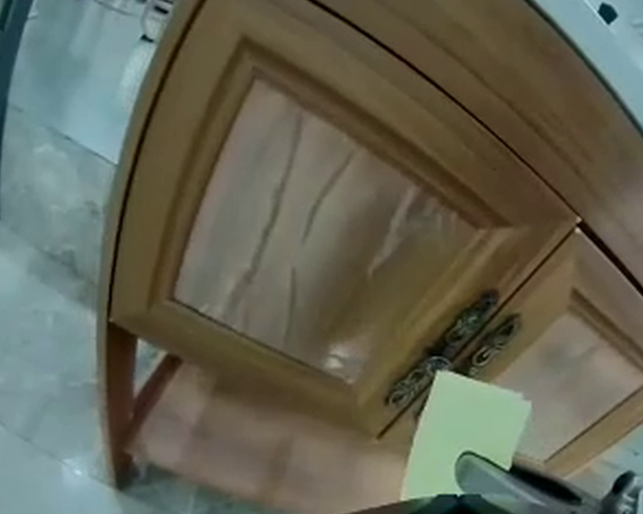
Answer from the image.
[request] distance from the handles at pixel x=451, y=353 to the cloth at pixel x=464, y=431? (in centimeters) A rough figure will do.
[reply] 7 cm
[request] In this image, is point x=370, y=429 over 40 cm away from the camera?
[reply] no
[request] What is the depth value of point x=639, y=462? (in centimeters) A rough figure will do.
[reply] 78 cm
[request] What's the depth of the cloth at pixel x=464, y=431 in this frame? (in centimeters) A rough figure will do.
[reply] 19 cm
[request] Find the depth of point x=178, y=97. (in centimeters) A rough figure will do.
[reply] 22 cm
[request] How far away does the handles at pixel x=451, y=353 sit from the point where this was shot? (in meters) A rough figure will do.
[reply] 0.24 m
